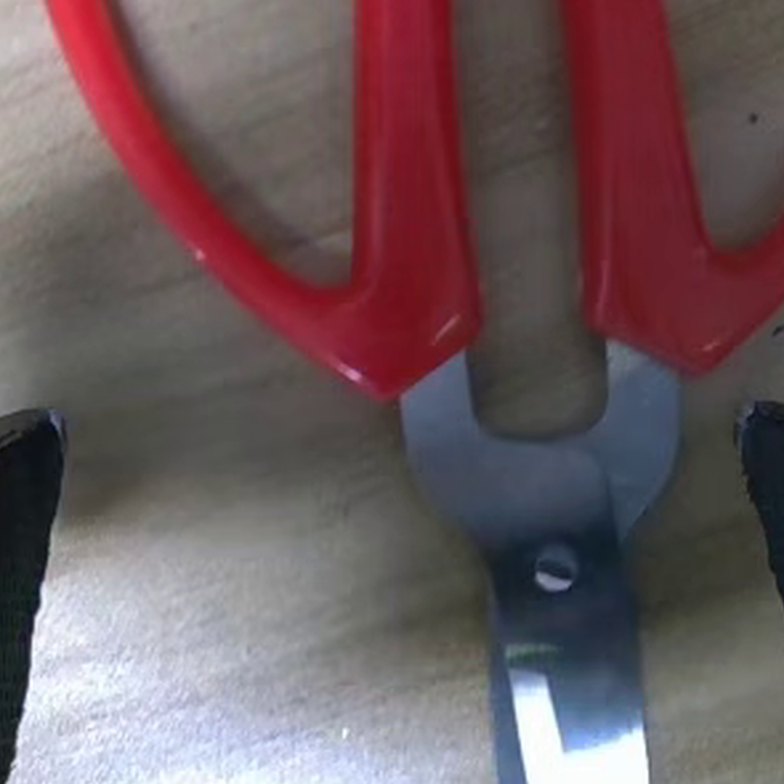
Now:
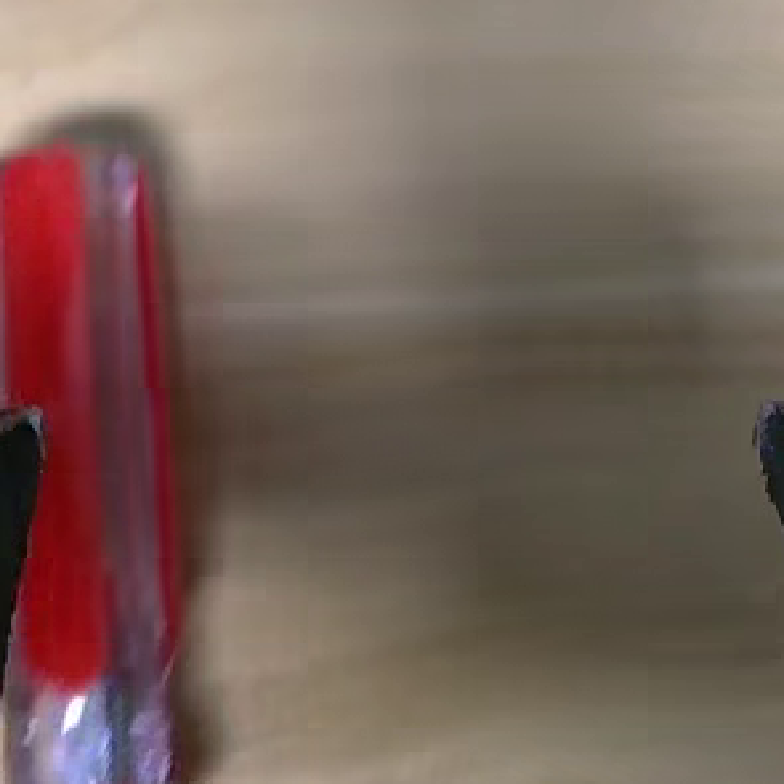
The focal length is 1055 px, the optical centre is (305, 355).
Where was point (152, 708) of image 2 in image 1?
out of view
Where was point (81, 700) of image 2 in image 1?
out of view
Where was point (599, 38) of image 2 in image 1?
out of view
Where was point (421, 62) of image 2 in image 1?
out of view
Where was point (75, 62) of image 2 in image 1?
out of view
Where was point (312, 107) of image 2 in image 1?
out of view
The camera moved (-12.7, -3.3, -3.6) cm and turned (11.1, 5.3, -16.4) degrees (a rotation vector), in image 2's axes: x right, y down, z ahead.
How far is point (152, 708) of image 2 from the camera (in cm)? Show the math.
Same point in image 1: out of view, so can't triangulate
Estimated depth: about 12.8 cm
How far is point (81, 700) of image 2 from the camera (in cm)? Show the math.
Same point in image 1: out of view, so can't triangulate
Estimated depth: about 12.5 cm
